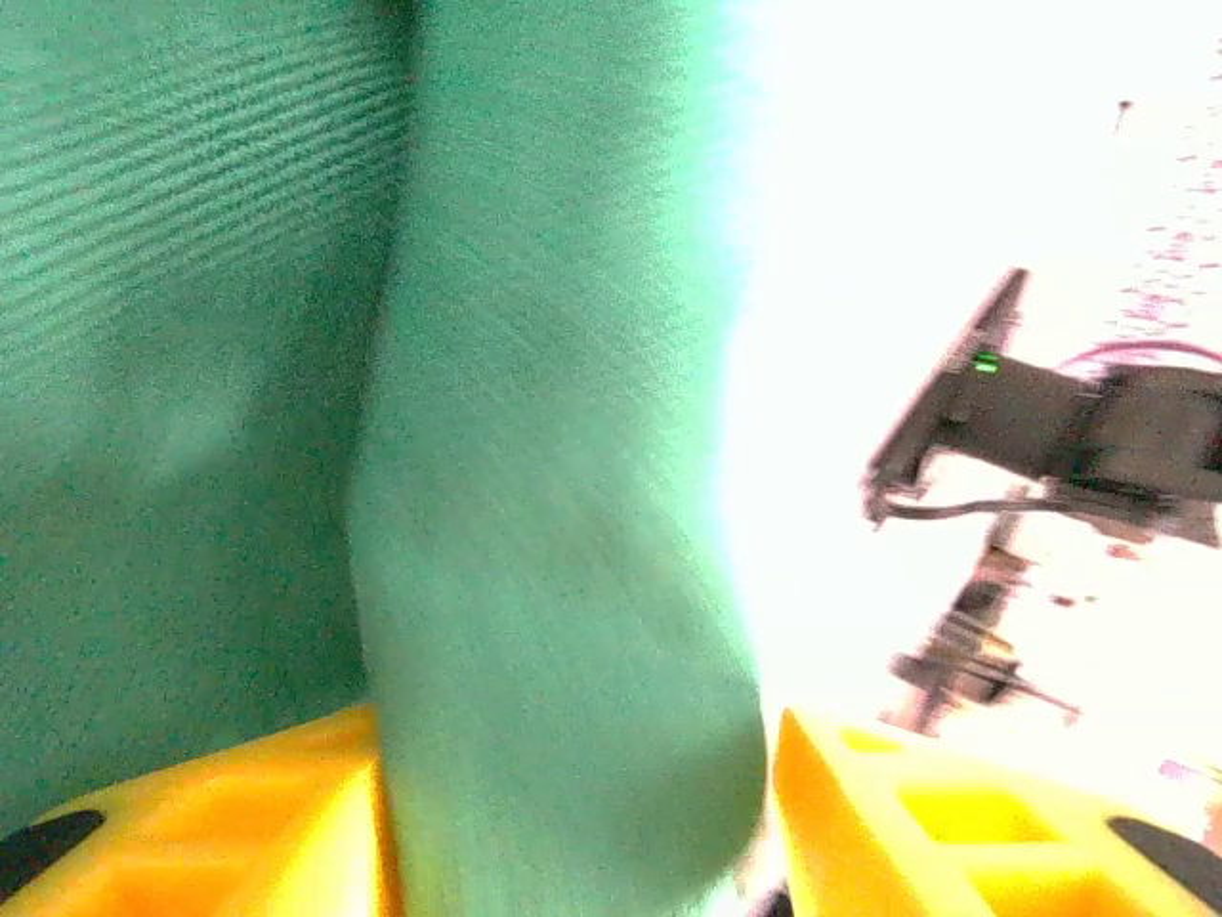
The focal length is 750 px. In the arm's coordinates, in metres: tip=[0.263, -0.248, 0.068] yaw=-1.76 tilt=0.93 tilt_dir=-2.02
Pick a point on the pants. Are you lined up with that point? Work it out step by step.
Pants: at (535, 478)
Where the gripper would land, going straight down: (604, 739)
Gap right in the image ≈ 0.001 m
Gap up in the image ≈ 0.037 m
Image right, in the arm's axes = (cos(yaw), sin(yaw)) = (cos(-1.76), sin(-1.76)) = (-0.188, -0.982)
Image up, in the arm's axes = (-sin(yaw), cos(yaw)) = (0.982, -0.188)
Move = gap right * image right + gap up * image up = 0.001 * (-0.188, -0.982) + 0.037 * (0.982, -0.188) = (0.036, -0.008) m
Goal = tip + move = (0.263, -0.248) + (0.036, -0.008) = (0.299, -0.256) m
Distance to move = sqrt(0.036^2 + (-0.008)^2) = 0.037 m
Lined up (within 0.02 m)? 0.037 >= 0.02, so no
